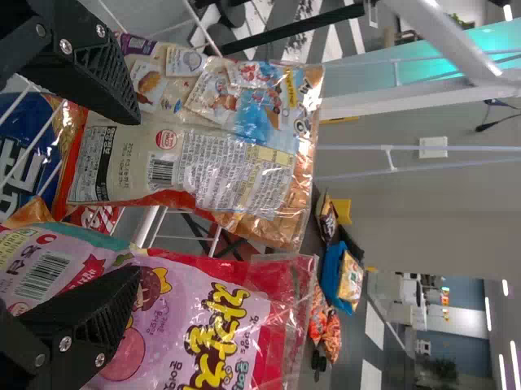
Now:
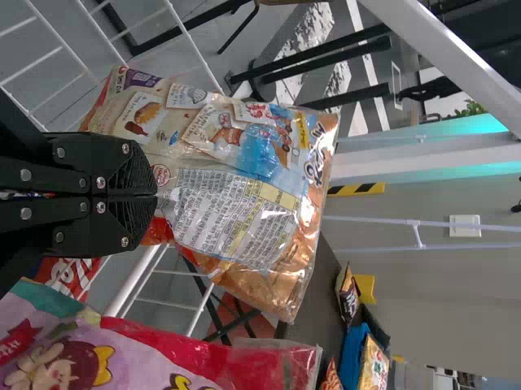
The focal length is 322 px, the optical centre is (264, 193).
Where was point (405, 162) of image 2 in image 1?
[380, 103]
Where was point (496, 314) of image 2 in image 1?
[455, 224]
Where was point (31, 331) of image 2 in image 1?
[99, 262]
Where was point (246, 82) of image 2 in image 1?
[212, 6]
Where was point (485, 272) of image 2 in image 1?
[448, 189]
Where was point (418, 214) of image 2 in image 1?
[390, 139]
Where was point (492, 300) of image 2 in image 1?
[452, 212]
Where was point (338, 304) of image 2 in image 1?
[318, 227]
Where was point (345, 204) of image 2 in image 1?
[322, 133]
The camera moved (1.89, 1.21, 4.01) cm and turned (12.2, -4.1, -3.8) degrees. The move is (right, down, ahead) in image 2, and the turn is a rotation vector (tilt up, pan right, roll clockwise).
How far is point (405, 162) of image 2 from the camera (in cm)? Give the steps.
Same point in image 1: (380, 103)
Lens distortion: small
Without the rotation = (380, 103) rotated by (-12.2, 4.1, 3.8) degrees = (406, 181)
Disparity in y = 181 - 162 = 19 px
Pixels from centre = 181 - 193 = -12 px
Depth = (focal length * move down - pixels from centre * move ahead) / disparity = (322 * 1.21 - (-12) * 4.01) / 19 = (389.62 - (-48.12)) / 19 = 437.74 / 19 = 23.0 cm
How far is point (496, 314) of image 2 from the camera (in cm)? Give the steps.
Same point in image 1: (455, 224)
Lens distortion: small
Without the rotation = (455, 224) rotated by (-12.2, 4.1, 3.8) degrees = (493, 314)
Disparity in x = 493 - 496 = -3 px, too small to triangulate
Estimated depth ≈ 121.4 cm
